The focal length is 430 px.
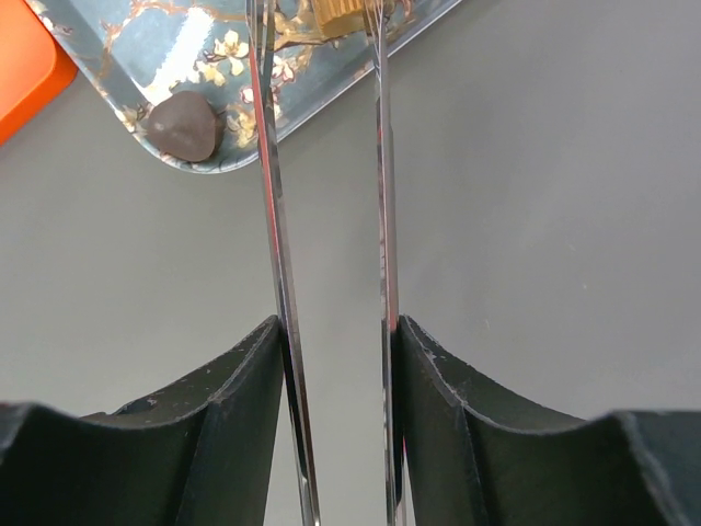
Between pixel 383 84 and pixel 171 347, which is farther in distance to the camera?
pixel 171 347

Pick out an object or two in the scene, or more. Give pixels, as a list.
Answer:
- tan chocolate (342, 13)

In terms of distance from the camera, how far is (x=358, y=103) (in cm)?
21.2

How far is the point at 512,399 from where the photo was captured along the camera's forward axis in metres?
0.081

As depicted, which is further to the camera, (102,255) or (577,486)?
(102,255)

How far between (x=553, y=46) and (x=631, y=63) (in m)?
0.038

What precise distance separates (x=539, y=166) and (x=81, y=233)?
0.247m

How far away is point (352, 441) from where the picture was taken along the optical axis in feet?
0.834

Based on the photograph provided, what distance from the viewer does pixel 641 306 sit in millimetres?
226

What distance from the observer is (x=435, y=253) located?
226 mm

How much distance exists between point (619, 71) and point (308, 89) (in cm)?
14.9

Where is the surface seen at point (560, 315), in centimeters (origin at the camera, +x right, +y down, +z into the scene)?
(11.3, 2.6, 23.0)

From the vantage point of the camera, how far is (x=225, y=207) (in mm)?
228

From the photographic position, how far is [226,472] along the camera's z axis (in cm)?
7.2

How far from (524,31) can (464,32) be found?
0.091 ft

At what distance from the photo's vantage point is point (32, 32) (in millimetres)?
208

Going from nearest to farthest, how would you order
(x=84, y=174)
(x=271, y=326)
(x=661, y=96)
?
(x=271, y=326) < (x=661, y=96) < (x=84, y=174)

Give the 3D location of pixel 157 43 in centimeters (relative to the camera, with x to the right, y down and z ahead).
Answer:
(-9.5, -11.0, 20.9)
